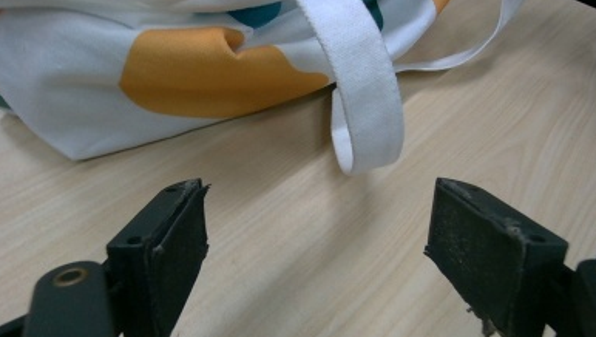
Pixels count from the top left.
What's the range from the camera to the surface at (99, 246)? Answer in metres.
Depth: 0.146 metres.
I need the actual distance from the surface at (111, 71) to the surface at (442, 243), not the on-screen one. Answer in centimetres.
Straight line: 14.0 centimetres.
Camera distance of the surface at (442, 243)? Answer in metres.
Roughly 0.093 metres from the viewpoint.
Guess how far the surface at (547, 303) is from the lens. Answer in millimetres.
Depth: 67 millimetres.
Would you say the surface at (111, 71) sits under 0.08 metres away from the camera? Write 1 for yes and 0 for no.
0
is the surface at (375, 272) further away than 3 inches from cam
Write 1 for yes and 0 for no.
1
